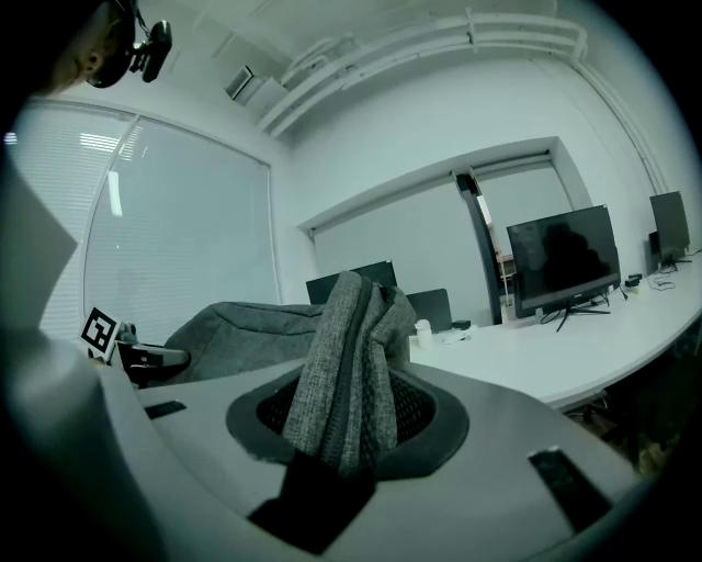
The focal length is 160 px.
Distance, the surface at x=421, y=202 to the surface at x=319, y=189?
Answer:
842 mm.
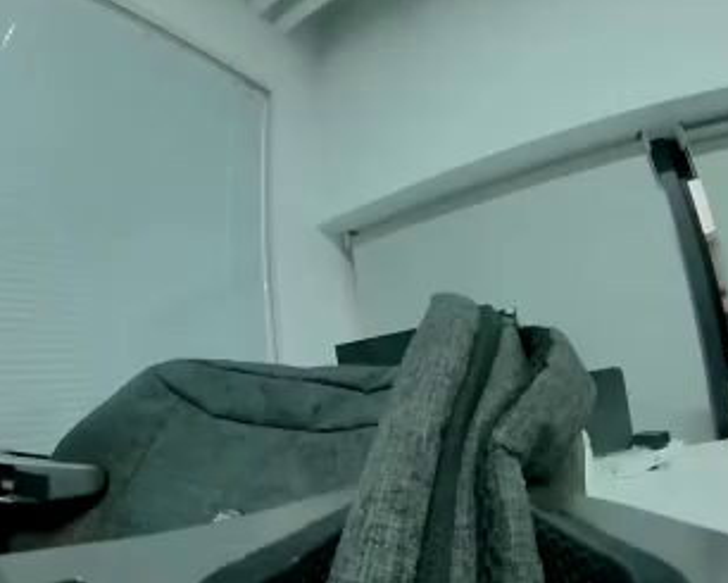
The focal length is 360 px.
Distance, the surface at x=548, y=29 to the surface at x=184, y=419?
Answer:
1544 mm.
